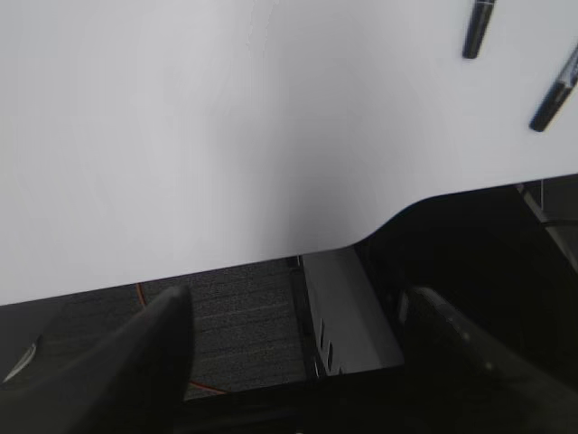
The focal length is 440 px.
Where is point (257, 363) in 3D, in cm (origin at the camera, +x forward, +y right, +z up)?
(111.6, -7.8, -40.3)

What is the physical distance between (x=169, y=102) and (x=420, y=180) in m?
0.15

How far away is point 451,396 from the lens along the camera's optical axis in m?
0.09

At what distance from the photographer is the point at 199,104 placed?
0.793 feet

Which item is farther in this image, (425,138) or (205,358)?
(205,358)

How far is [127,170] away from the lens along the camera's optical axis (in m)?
0.25

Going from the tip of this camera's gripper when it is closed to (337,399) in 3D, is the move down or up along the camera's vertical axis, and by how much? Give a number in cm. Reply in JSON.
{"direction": "down", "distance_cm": 9.5}

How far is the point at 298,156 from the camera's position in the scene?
254mm

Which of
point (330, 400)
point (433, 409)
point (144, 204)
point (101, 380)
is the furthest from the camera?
point (330, 400)

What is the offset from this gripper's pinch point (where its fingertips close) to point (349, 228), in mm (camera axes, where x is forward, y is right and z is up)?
(149, 34, 19)

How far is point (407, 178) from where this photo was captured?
10.30 inches

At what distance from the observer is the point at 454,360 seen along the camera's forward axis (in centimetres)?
9.0

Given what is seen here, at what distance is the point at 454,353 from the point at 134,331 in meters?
0.07

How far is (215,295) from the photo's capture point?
1.04m

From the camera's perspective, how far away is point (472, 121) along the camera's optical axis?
25.3cm

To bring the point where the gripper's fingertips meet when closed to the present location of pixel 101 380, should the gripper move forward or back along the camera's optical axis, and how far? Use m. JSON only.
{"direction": "back", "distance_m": 0.045}

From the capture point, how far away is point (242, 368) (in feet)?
3.67

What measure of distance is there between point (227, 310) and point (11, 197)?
0.84 metres

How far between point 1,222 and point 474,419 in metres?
0.27

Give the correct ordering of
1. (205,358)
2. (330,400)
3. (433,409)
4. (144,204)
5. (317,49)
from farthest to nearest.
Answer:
(205,358) > (330,400) > (144,204) > (317,49) > (433,409)

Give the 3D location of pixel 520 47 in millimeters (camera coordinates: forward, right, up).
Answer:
(241, 125, 83)

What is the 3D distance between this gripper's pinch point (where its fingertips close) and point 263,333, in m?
1.01

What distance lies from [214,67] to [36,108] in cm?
9.7

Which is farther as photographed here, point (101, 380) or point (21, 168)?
point (21, 168)

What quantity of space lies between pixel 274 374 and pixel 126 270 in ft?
3.11

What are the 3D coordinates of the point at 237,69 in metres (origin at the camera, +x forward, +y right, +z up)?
(0.237, -0.027, 0.070)
